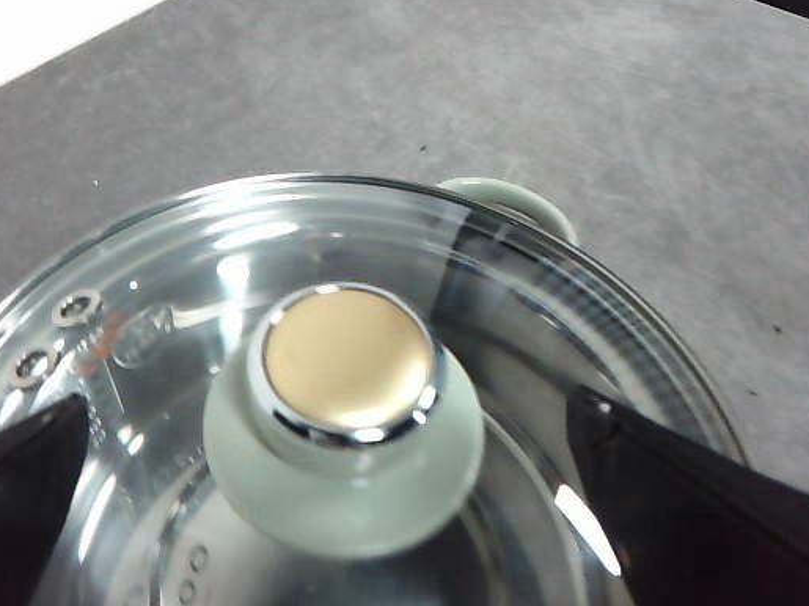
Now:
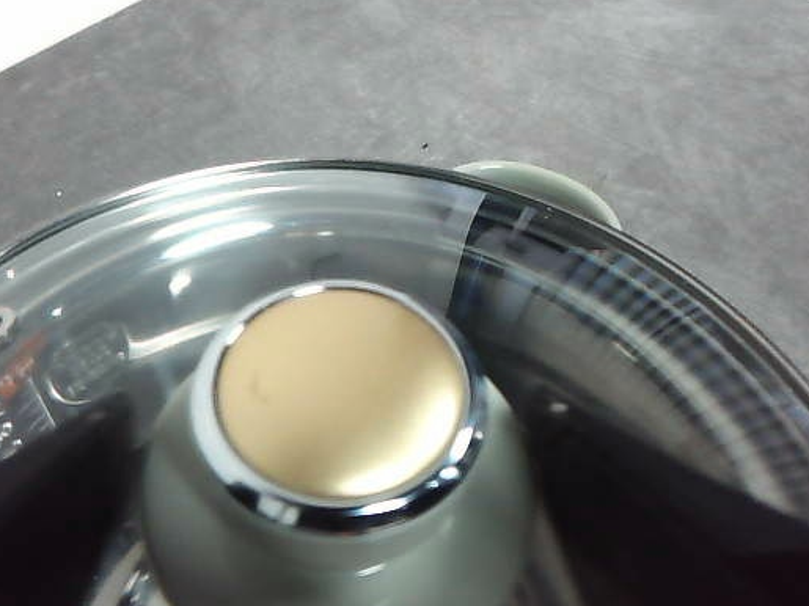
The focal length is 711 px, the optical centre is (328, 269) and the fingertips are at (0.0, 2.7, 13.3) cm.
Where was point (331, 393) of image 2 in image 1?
[342, 360]
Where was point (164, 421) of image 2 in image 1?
[223, 374]
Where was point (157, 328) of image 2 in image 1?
[204, 303]
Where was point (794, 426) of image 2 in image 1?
[693, 401]
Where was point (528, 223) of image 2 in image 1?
[505, 236]
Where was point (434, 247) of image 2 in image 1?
[426, 250]
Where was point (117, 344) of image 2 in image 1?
[165, 319]
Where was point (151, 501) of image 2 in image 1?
[215, 428]
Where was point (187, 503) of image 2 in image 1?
[239, 428]
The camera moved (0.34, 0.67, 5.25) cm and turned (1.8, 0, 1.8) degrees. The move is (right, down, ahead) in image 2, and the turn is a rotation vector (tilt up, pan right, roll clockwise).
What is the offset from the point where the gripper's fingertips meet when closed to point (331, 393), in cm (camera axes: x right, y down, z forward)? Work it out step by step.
In image 1: (342, 360)
Lens distortion: small
Without the rotation = (342, 360) rotated by (-1.8, 0, -1.8) degrees = (345, 382)
Disparity in x = 345 - 331 = 14 px
Pixels from centre = 345 - 328 = 17 px
Depth = (focal length * move right - pixels from centre * move ahead) / disparity = (711 * 0.34 - 17 * 5.25) / 14 = (241.74 - 89.25) / 14 = 152.49 / 14 = 10.9 cm
Right of the camera = (x - centre x) * depth / focal length = (331 - 328) * 10.9 / 711 = 0.0 cm
Down from the camera = (y - centre y) * depth / focal length = (393 - 269) * 10.9 / 711 = 1.9 cm
From the fingertips = (right, down, depth) - fingertips = (0.0, 1.9, 10.9) - (0.0, 2.7, 13.3) = (0.0, -0.8, -2.4) cm
Between the fingers? maybe
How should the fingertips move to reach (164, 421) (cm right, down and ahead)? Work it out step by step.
In image 1: (223, 374)
Lens distortion: small
Without the rotation = (223, 374) rotated by (-1.8, 0, -1.8) degrees = (226, 400)
Disparity in x = 226 - 164 = 62 px
Pixels from centre = 226 - 328 = -102 px
Depth = (focal length * move right - pixels from centre * move ahead) / disparity = (711 * 0.34 - (-102) * 5.25) / 62 = (241.74 - (-535.5)) / 62 = 777.24 / 62 = 12.5 cm
Right of the camera = (x - centre x) * depth / focal length = (164 - 328) * 12.5 / 711 = -2.9 cm
Down from the camera = (y - centre y) * depth / focal length = (421 - 269) * 12.5 / 711 = 2.7 cm
From the fingertips = (right, down, depth) - fingertips = (-2.9, 2.7, 12.5) - (0.0, 2.7, 13.3) = (-2.9, 0.0, -0.8) cm
Between the fingers? maybe
